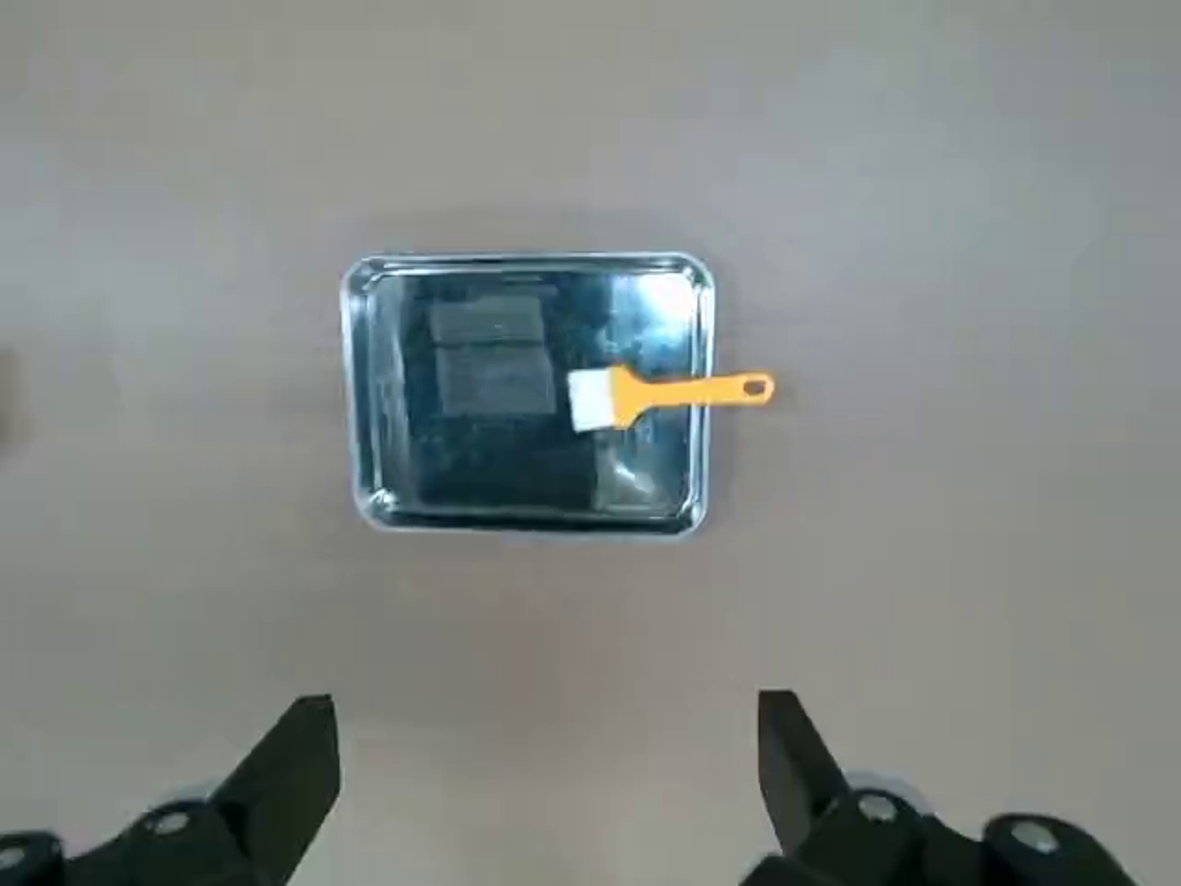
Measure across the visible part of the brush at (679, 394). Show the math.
True size ≈ 14.7 cm
Edges: (571, 400), (774, 390)
Size in pixels = √((774 - 571)² + (400 - 390)²) = 203 px
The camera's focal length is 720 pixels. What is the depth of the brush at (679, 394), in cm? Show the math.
Distance = focal length · true size / size in pixels = 720 · 14.7 / 203 = 52.1 cm
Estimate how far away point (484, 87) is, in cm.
50.0
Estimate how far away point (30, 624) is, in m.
0.622
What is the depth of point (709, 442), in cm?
53.0
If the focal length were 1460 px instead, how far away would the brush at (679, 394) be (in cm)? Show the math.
Distance = focal length · true size / size in pixels = 1460 · 14.7 / 203 = 105.7 cm
